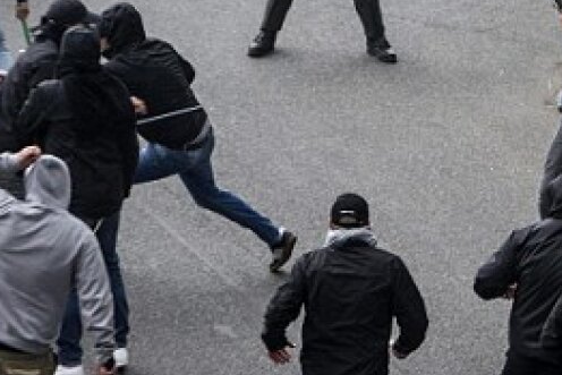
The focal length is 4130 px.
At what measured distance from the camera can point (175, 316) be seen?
66.6 ft

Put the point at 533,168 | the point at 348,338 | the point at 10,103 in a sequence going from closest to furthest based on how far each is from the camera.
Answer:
the point at 348,338, the point at 10,103, the point at 533,168

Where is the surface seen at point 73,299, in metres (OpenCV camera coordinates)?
(-0.95, 0.51, 19.01)

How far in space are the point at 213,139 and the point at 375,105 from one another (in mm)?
4463

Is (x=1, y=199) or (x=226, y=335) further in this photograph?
(x=226, y=335)

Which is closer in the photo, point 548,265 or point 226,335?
point 548,265

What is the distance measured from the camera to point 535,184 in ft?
77.7

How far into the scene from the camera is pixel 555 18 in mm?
28332

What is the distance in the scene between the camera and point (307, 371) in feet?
52.9

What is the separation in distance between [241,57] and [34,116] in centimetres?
823

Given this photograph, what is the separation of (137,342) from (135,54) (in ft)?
4.52

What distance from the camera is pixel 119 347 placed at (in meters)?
19.3

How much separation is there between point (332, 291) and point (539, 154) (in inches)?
344

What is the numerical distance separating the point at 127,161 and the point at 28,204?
2.94 meters

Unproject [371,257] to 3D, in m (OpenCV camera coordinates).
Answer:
(0.35, 0.27, 15.98)

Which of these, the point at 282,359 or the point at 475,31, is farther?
the point at 475,31

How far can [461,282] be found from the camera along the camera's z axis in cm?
2128

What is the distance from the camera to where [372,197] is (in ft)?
75.4

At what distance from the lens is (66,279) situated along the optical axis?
1609 cm

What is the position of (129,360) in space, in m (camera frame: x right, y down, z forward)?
(-0.71, 0.81, 19.44)

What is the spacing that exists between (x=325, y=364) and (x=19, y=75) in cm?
371

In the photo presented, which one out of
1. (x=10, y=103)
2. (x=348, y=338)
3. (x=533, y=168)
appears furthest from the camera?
(x=533, y=168)

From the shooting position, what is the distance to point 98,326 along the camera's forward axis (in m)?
16.1
